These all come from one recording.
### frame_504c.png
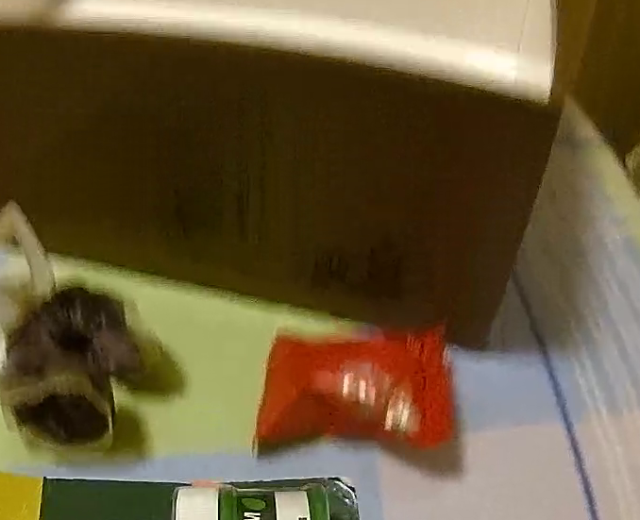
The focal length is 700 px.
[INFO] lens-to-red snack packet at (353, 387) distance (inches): 8.8
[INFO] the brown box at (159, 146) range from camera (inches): 9.3
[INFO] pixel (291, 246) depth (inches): 10.0
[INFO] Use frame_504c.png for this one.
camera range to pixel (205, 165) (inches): 9.3
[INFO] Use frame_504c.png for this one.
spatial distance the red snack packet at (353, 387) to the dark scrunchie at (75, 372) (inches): 3.5
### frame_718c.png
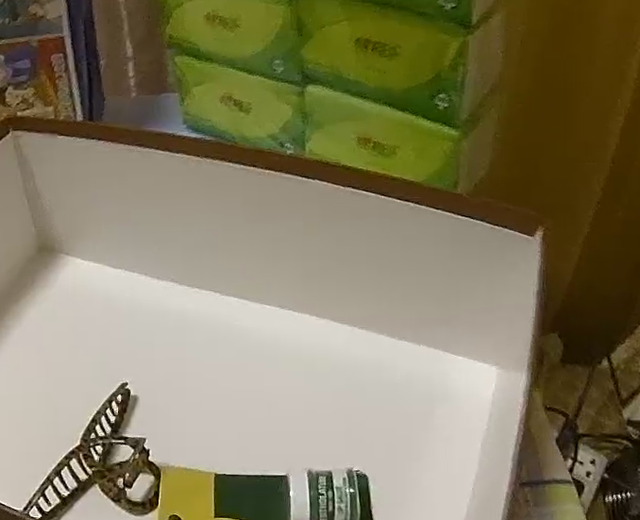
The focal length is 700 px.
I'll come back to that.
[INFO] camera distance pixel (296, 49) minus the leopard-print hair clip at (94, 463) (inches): 6.8
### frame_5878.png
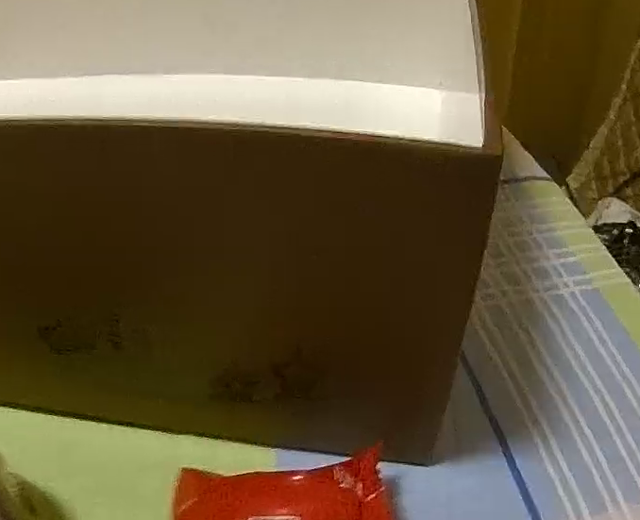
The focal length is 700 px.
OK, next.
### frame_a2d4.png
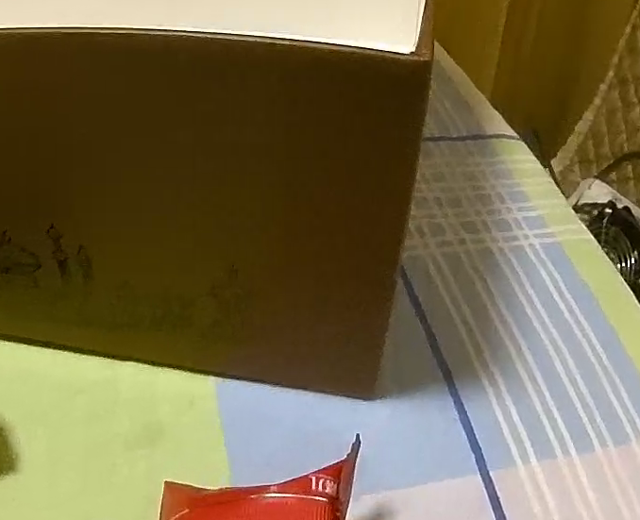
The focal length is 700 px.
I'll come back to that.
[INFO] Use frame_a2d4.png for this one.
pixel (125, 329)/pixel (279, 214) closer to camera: pixel (279, 214)
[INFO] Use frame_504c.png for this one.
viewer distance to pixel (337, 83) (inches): 7.9
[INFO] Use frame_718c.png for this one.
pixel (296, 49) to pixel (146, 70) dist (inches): 41.1
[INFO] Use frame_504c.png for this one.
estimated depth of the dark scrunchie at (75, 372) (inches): 8.3
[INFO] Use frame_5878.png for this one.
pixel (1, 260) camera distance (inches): 7.1
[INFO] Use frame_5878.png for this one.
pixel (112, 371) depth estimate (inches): 8.2
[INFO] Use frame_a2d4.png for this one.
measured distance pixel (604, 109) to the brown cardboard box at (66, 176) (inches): 31.5
